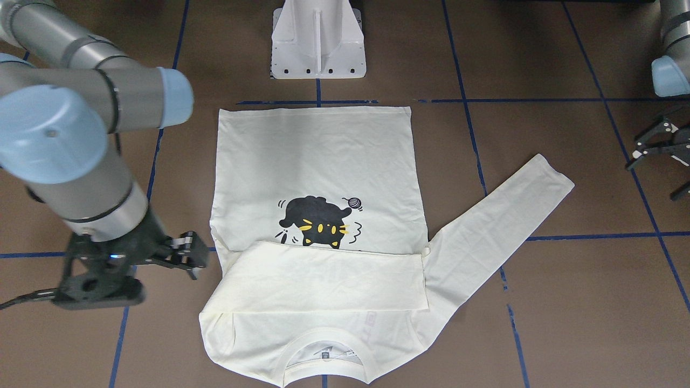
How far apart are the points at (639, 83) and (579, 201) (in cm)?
47.1
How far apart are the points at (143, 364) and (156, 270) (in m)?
0.183
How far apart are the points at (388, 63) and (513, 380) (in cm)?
84.2
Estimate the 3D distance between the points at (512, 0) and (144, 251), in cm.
129.1
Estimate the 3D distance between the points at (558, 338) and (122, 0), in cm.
146.8
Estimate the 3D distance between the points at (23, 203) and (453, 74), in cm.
112.2
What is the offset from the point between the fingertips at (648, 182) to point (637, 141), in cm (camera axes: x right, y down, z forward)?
-4.1, -7.2, -2.7
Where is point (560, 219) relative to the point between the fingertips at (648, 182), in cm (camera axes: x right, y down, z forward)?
-4.9, 8.0, 19.9
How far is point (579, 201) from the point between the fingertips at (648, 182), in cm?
22.8
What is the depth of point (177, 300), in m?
0.772
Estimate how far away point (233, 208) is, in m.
0.849
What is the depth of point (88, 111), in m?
0.319
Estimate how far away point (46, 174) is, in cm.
30.3
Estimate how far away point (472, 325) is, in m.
0.776
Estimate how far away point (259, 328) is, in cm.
75.2
